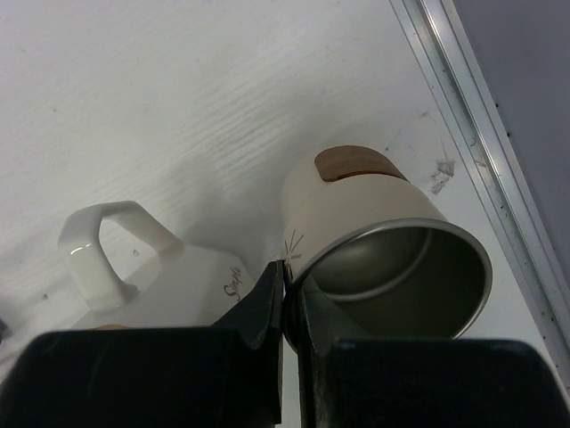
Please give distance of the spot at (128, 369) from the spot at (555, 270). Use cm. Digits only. 29.1
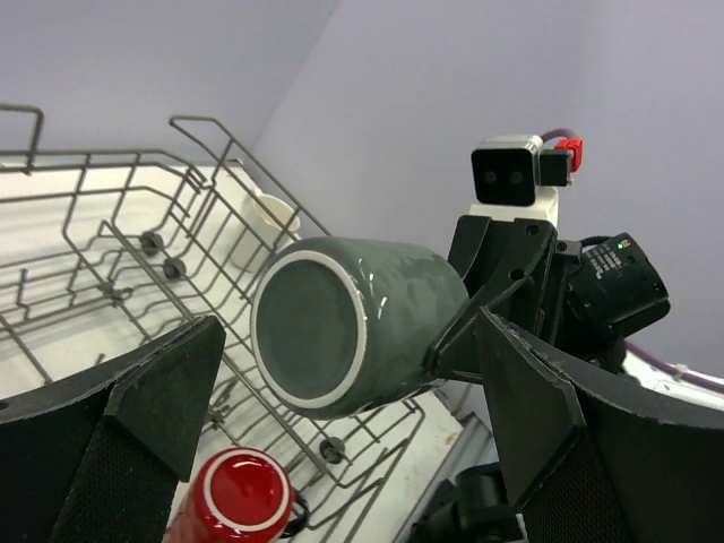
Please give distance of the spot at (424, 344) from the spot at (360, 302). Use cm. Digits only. 4.1
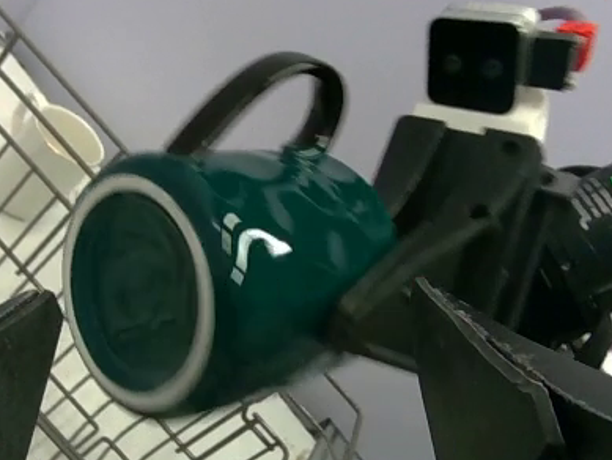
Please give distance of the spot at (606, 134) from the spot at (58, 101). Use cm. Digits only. 72.4
